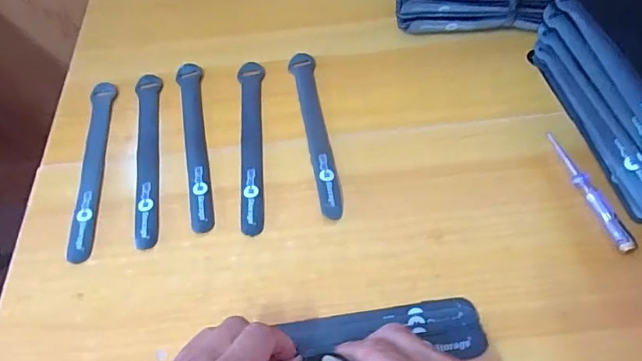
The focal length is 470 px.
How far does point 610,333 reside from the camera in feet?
1.10

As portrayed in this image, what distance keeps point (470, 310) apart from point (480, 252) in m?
0.05

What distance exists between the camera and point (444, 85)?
475 mm

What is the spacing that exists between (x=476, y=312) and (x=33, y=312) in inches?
13.28

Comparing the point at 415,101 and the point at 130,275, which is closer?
the point at 130,275

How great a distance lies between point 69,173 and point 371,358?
326mm

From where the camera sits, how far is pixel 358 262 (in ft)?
1.22

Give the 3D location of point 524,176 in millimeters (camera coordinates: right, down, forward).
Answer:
(180, -3, 412)

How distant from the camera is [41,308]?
0.36 metres

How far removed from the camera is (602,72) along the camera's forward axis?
1.240 feet

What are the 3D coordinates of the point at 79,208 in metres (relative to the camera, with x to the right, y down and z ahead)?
(-0.212, 0.025, 0.410)

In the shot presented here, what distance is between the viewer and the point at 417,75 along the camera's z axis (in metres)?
0.48

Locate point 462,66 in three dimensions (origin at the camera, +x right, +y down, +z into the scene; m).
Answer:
(0.146, -0.118, 0.484)

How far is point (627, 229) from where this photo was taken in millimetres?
358

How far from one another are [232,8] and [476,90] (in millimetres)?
295

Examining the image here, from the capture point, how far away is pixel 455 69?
1.585ft

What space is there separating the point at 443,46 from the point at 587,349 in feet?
1.03

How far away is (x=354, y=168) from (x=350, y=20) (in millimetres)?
198

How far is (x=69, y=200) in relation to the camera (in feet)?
1.35

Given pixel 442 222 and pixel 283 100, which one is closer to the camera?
pixel 442 222

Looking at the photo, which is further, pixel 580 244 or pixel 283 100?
pixel 283 100
